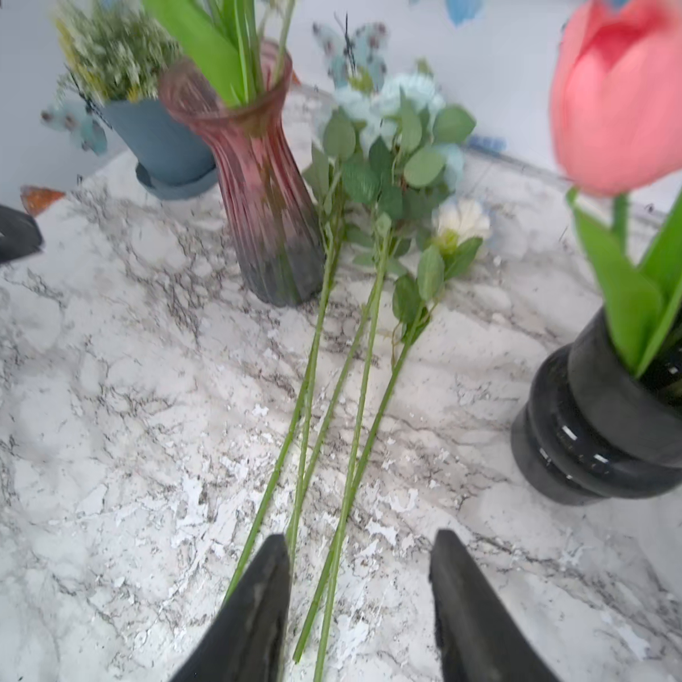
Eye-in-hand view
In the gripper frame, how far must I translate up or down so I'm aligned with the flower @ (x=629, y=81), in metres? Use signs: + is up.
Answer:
0.098
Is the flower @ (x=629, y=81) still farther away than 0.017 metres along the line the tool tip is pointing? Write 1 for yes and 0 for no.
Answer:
1
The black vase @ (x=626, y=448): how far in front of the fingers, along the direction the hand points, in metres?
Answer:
0.101
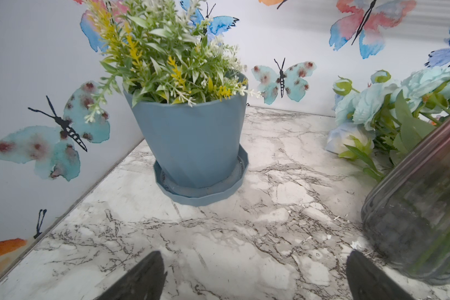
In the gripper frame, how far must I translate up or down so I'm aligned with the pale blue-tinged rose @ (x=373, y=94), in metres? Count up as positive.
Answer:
0.041
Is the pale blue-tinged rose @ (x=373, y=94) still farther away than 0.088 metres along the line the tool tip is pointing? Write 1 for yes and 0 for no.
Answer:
1
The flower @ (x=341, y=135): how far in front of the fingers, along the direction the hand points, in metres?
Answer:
0.224
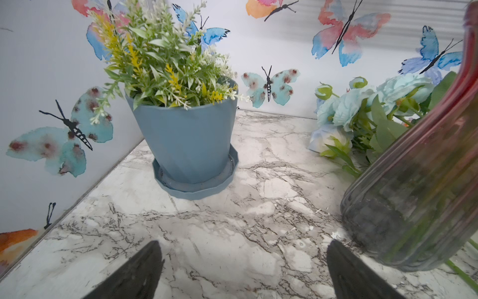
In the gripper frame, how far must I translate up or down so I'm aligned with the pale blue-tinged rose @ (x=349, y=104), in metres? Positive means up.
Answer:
0.034
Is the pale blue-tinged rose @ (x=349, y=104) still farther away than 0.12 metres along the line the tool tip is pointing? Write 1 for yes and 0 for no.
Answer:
1
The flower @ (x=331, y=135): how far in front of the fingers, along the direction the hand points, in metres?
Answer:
0.218
